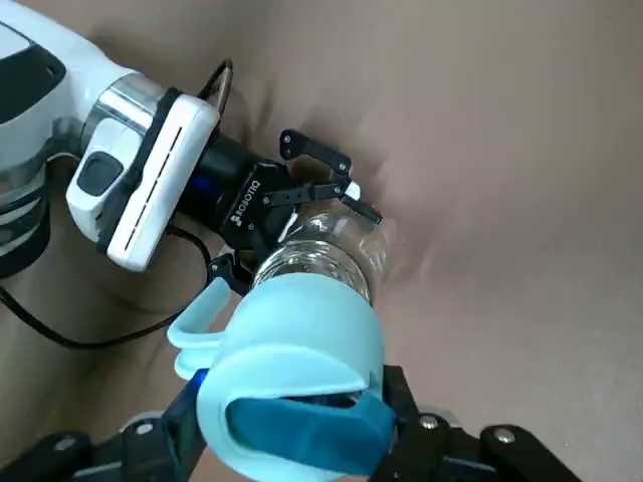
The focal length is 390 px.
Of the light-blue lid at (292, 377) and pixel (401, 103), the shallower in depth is the light-blue lid at (292, 377).
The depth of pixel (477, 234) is thirty-three centimetres.
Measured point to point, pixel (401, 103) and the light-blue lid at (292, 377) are twenty-eight centimetres apart.
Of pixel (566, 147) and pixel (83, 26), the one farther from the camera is pixel (83, 26).
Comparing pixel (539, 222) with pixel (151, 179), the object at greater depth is pixel (539, 222).
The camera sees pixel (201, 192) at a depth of thirty centimetres.
